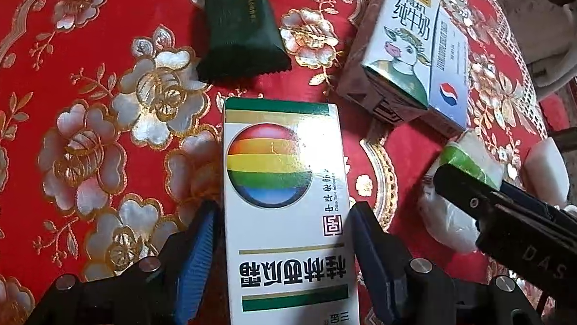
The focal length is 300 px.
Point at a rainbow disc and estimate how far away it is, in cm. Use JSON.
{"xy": [268, 171], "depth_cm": 11.2}
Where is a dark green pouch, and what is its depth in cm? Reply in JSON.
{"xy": [246, 45], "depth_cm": 14.9}
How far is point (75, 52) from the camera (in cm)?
14.6
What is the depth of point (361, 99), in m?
0.173
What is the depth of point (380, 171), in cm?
17.1
